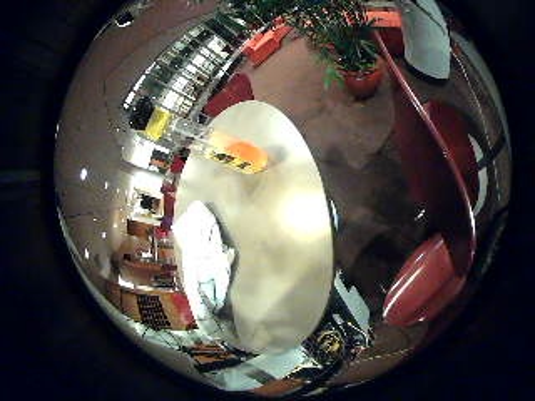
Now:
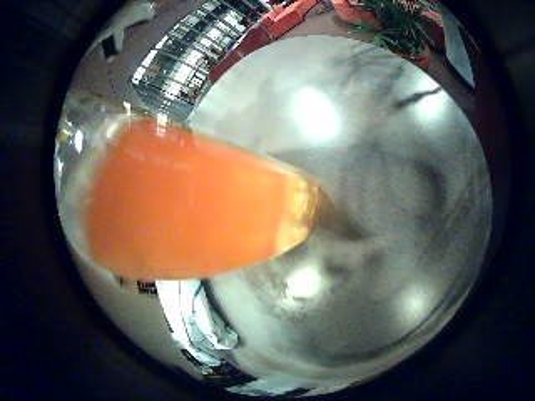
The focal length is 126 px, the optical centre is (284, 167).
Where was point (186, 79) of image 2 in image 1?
[174, 105]
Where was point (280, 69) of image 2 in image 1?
[252, 119]
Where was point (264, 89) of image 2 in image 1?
[246, 128]
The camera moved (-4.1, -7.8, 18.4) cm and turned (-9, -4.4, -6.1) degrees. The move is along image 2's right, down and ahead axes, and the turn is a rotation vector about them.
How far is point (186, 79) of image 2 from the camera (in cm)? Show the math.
Same point in image 1: (174, 105)
Lens distortion: too large to triangulate
Estimated depth ≈ 295.5 cm
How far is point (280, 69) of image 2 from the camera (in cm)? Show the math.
Same point in image 1: (252, 119)
Lens distortion: too large to triangulate
Estimated depth ≈ 11.0 cm
